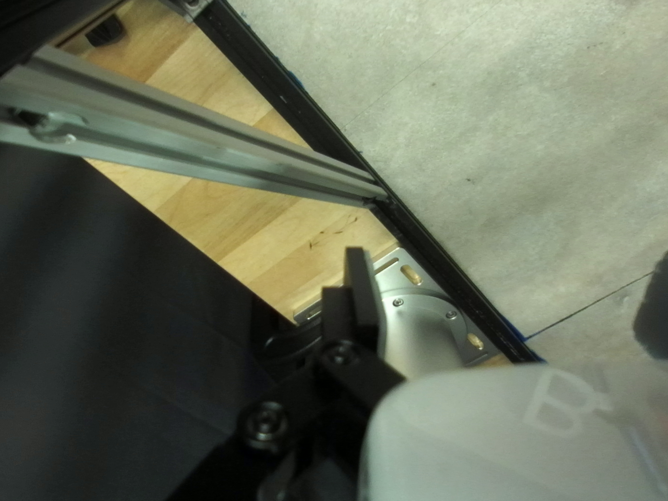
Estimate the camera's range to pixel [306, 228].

It's 42.1 centimetres away.

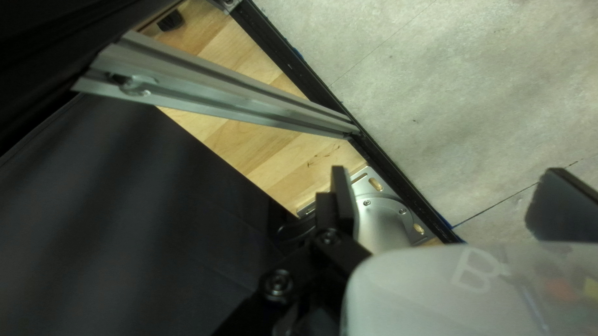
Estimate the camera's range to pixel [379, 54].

It's 34.7 centimetres away.

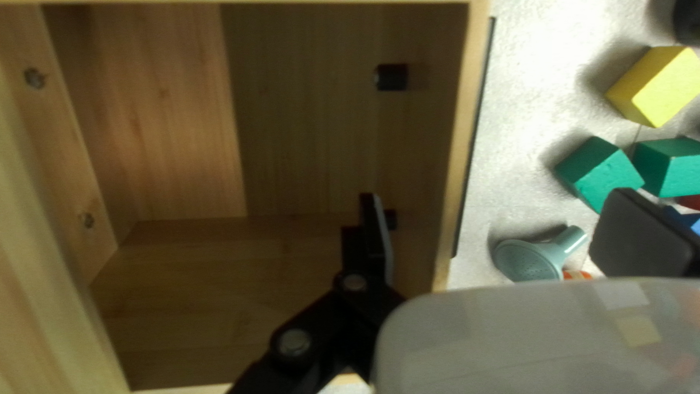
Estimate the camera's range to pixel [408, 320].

It's 7.8 centimetres away.

